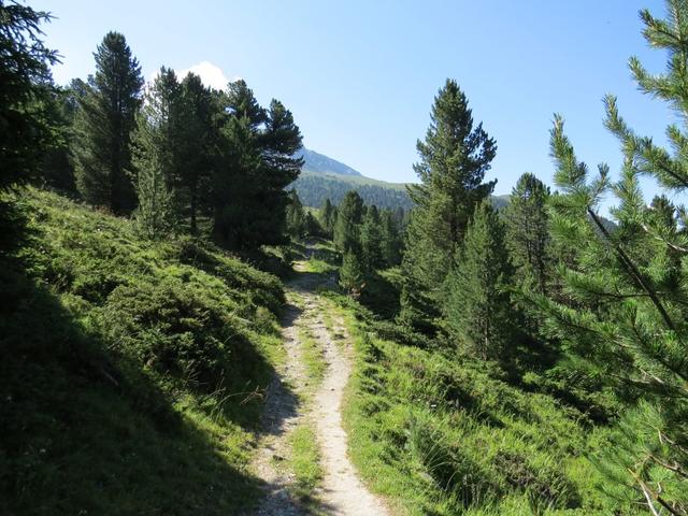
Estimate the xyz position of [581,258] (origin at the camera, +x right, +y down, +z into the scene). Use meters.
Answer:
(2.30, 0.01, 3.95)

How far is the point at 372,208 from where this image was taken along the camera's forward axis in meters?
78.0

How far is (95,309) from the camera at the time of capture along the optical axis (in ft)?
33.0

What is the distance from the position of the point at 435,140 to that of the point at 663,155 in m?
27.3

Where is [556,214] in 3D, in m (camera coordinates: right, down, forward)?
(1.97, -0.40, 3.78)

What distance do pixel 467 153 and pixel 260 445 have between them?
25.1m

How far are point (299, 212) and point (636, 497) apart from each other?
2927 inches

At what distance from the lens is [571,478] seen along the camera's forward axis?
35.7ft

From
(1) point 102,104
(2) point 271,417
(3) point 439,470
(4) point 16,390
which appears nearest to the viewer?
(4) point 16,390

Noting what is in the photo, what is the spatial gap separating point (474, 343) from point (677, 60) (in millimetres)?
19307

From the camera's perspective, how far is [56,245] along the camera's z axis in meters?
12.8

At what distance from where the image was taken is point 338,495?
24.7 ft

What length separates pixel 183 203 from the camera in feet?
107

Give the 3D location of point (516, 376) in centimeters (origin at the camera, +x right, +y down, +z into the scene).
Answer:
(861, 593, 2034)

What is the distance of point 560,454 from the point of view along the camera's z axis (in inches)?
505

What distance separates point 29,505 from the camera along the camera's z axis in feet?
14.3

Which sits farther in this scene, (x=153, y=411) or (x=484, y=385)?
(x=484, y=385)

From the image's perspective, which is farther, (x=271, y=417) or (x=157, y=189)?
(x=157, y=189)

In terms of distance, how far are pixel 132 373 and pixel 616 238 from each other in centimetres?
882

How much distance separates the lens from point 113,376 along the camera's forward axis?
7.75 metres

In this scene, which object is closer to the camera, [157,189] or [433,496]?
[433,496]

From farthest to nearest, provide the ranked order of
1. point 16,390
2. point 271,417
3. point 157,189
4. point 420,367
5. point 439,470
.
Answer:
point 157,189, point 420,367, point 271,417, point 439,470, point 16,390

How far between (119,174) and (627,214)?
36453mm
